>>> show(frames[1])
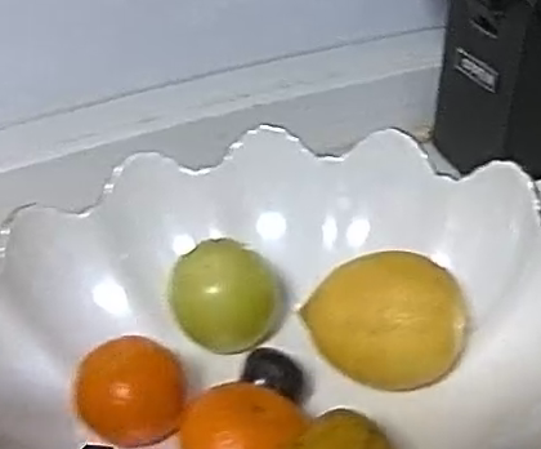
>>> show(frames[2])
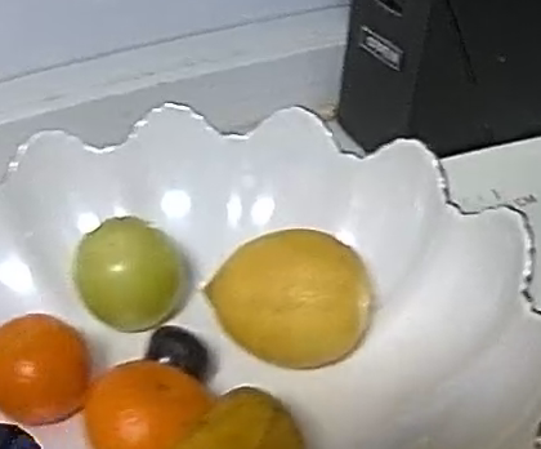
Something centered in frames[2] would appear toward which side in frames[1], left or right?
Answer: right
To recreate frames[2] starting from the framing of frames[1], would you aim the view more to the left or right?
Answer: right
